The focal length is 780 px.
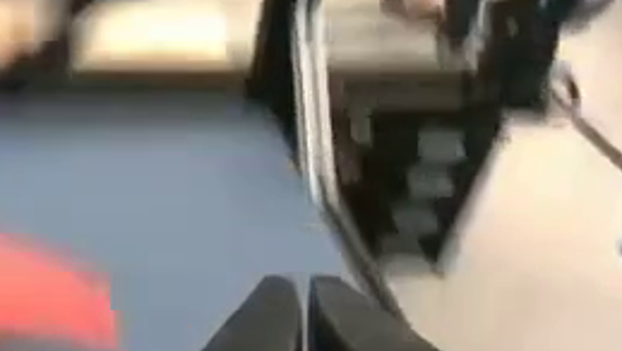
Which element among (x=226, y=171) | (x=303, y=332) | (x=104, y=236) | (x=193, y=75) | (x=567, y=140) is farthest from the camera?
(x=567, y=140)

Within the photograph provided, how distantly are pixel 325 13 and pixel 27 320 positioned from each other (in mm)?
345

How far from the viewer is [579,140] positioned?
255.1 cm

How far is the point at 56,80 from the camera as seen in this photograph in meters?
0.609

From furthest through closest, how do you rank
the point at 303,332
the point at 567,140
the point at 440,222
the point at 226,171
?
the point at 567,140, the point at 440,222, the point at 226,171, the point at 303,332

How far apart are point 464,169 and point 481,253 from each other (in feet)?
4.129

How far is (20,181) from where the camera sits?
1.715 feet

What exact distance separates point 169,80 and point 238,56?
82mm

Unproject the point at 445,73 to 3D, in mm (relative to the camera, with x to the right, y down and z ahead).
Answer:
(127, -98, 763)

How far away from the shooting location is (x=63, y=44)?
550mm

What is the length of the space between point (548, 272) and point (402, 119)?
1382 millimetres

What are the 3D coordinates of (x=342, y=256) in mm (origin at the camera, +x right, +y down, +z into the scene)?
(20, 55, 535)

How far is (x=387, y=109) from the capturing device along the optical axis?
2.245ft

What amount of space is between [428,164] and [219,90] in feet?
0.677

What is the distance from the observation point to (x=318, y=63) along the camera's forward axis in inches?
23.60

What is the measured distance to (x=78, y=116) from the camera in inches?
23.47

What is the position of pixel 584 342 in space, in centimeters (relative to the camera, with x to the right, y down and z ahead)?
(59.6, 36.7, 177.4)

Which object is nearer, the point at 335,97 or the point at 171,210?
the point at 171,210

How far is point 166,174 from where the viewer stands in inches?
22.28

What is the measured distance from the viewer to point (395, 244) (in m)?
0.774

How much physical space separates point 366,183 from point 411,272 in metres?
0.136

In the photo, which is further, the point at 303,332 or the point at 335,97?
the point at 335,97

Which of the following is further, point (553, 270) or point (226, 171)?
point (553, 270)
